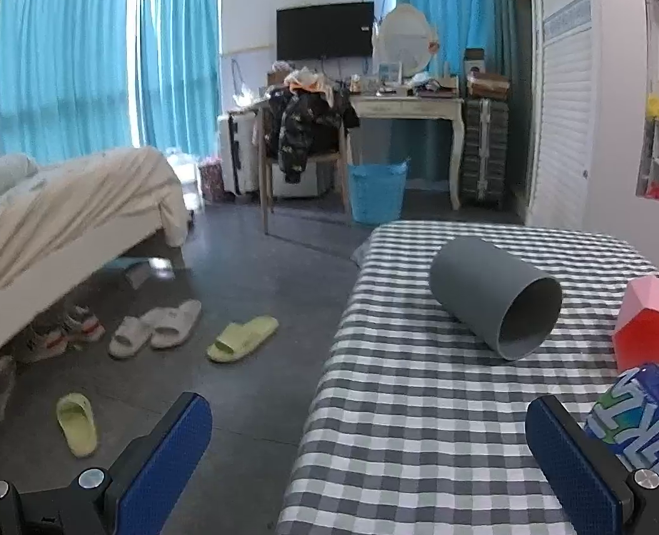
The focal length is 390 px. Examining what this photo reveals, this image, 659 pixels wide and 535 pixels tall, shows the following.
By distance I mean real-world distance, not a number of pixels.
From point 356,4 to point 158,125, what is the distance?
2.081 metres

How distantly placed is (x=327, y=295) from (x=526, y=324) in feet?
3.804

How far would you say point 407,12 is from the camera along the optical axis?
2.170 m

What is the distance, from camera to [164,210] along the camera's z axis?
4.892ft

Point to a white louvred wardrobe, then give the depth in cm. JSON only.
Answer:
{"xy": [566, 110], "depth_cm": 128.2}

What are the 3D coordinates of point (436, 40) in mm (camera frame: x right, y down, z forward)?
(680, -1555, 2211)

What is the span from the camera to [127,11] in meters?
2.619

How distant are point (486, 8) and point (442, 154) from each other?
1153mm

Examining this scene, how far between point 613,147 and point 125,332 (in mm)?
1745

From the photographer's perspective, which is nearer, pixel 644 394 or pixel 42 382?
pixel 644 394

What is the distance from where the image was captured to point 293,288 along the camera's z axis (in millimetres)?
1491

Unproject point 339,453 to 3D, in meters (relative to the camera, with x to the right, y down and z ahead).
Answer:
(0.004, 0.107, 0.204)

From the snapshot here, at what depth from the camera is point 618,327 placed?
0.230 m

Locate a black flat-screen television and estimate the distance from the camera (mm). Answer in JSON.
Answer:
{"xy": [326, 29], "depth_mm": 2404}

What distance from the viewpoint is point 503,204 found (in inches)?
90.01

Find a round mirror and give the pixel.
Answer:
(406, 39)

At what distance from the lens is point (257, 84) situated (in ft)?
9.058

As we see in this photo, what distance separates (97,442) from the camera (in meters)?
0.792

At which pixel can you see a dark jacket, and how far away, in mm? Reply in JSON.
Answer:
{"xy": [307, 129], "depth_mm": 1688}

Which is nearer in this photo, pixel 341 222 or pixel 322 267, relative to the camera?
pixel 322 267

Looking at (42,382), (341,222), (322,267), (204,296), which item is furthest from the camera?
(341,222)
